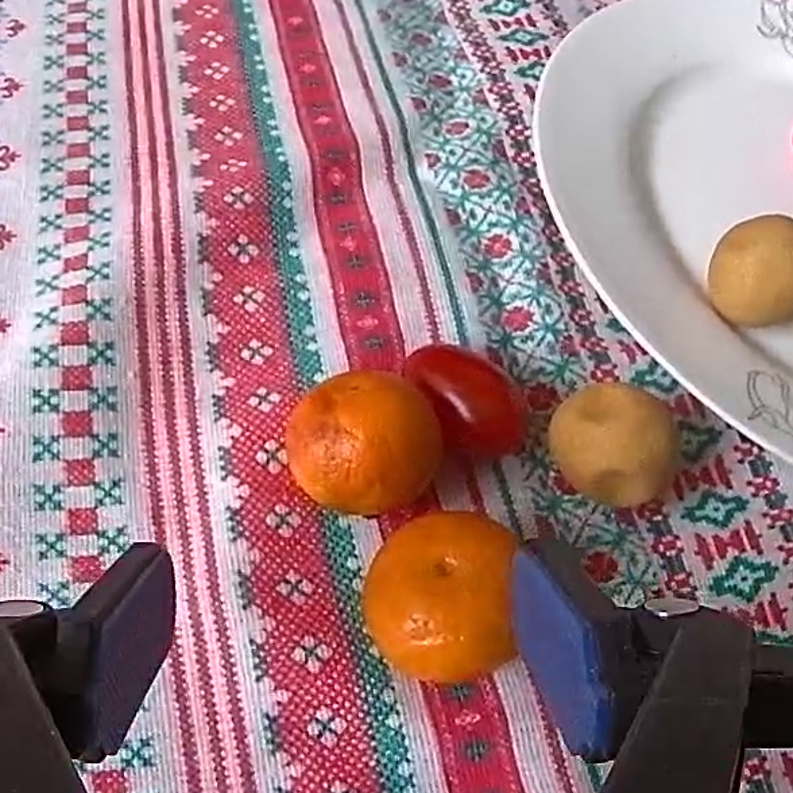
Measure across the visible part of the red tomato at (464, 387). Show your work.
Real span ~ 2.9 cm
Edges: (436, 343), (506, 454)
Span in the image = sqrt((506 - 436)**2 + (454 - 343)**2) = 131 px
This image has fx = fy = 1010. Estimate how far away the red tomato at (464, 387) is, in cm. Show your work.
Distance = focal length * real span / span in the image = 1010 * 2.9 / 131 = 22.4 cm
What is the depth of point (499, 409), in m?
0.212
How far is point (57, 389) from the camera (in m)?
0.218
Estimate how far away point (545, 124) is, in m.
0.268
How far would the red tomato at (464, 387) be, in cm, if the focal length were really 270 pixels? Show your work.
Distance = focal length * real span / span in the image = 270 * 2.9 / 131 = 6.0 cm
